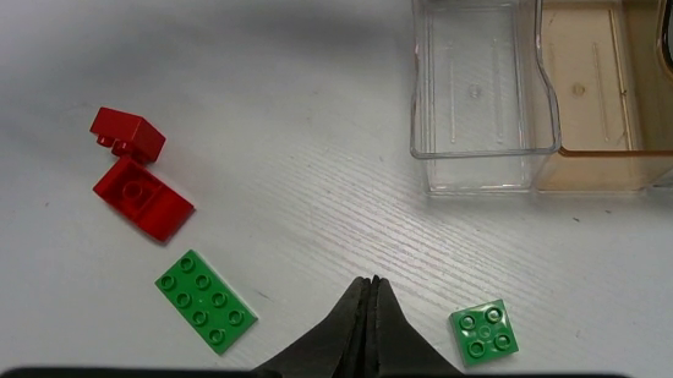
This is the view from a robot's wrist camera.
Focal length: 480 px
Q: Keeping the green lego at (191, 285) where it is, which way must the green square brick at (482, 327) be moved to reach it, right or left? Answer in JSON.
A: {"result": "left"}
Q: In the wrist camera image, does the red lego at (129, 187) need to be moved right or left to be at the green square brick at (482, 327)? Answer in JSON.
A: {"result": "right"}
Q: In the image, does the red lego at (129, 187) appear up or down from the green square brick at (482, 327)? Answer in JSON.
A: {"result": "up"}
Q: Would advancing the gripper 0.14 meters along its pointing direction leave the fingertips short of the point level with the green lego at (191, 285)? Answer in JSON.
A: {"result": false}
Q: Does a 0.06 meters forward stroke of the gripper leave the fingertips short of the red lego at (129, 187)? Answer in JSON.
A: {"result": true}
